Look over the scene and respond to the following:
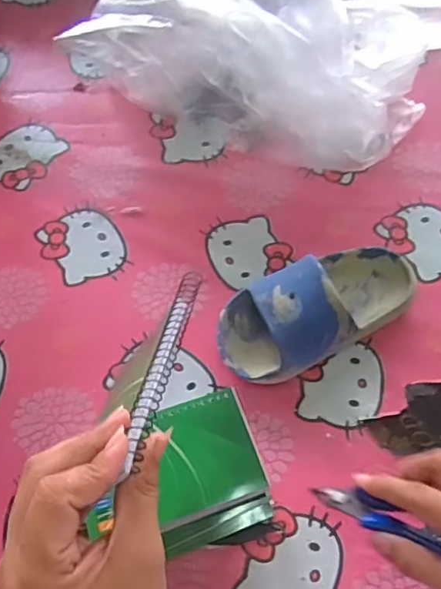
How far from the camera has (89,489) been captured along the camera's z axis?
225 mm

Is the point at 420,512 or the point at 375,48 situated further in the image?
the point at 375,48

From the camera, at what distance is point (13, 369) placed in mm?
478

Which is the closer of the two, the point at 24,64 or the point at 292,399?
the point at 292,399

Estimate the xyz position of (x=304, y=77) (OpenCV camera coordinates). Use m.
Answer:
(0.069, -0.180, 0.502)

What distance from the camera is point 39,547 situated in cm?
21.0

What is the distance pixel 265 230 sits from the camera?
54.6 centimetres

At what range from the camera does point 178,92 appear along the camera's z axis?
588 millimetres

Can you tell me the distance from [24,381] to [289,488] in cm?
23.9

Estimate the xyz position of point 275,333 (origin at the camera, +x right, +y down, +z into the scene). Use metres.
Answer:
(0.043, 0.032, 0.449)

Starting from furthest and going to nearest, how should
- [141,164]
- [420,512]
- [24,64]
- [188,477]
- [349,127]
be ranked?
[24,64], [141,164], [349,127], [188,477], [420,512]

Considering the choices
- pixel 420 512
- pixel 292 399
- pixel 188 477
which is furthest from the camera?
pixel 292 399

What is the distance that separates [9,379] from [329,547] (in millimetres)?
293

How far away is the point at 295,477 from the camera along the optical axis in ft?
1.43

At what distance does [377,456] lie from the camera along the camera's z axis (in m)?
0.44

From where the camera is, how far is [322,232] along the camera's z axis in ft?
1.81

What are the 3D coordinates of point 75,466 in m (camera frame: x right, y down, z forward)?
(-0.061, 0.073, 0.230)

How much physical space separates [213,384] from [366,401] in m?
0.13

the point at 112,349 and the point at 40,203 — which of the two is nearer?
the point at 112,349

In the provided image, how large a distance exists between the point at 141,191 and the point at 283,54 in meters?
0.18

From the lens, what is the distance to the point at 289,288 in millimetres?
460

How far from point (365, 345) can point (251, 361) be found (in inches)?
4.02

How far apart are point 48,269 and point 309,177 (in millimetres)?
270
